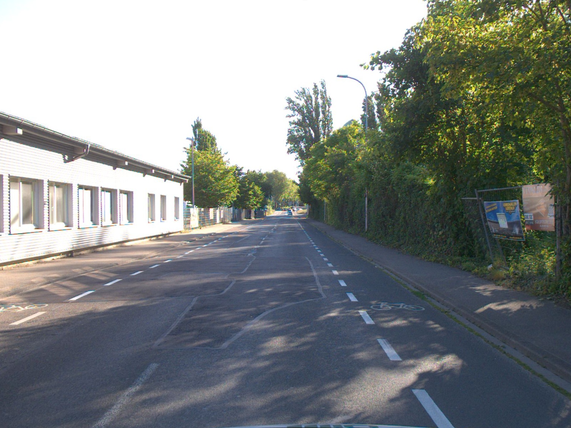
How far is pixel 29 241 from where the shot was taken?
16.6m

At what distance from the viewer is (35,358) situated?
645cm

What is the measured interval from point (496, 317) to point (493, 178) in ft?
24.5

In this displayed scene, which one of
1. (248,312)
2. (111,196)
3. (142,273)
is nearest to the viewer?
(248,312)

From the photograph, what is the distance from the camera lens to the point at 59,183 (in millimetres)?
18735

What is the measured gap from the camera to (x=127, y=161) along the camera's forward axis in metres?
25.3

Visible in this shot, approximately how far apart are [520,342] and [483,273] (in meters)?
6.48

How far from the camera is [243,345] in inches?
271

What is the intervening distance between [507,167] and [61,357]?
1206cm

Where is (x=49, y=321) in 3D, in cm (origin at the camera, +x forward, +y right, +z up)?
(871, -351, -153)

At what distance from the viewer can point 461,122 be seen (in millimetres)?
15099

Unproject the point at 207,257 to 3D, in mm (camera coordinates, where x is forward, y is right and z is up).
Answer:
(20431, -2734, -1457)

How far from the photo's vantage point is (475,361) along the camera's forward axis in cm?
615

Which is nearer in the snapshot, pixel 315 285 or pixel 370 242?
pixel 315 285

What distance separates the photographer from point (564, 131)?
9.29 metres

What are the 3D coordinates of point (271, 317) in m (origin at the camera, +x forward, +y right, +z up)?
(8.63, -0.22, -1.47)

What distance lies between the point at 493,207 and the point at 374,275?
129 inches

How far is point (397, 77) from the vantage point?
14969 millimetres

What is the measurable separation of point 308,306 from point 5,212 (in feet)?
34.0

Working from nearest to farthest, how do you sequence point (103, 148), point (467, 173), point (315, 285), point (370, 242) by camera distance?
1. point (315, 285)
2. point (467, 173)
3. point (103, 148)
4. point (370, 242)

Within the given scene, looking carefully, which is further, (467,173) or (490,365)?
(467,173)

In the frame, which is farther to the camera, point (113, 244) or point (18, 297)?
point (113, 244)

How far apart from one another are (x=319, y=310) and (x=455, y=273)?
19.1ft
